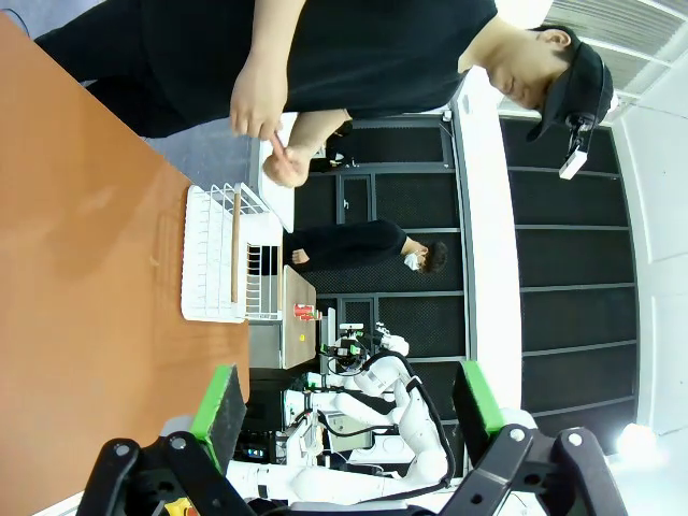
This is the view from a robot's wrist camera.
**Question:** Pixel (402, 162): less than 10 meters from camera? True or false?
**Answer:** True

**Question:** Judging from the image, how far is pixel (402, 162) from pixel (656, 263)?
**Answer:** 3.84 meters

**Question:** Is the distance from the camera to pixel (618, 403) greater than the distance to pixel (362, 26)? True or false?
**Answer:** True

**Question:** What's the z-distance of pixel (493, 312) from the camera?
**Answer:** 4.76 meters

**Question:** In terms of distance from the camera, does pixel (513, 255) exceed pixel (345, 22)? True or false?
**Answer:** True

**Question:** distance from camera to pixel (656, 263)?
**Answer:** 4.05 meters

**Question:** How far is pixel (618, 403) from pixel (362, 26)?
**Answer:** 6.04 meters

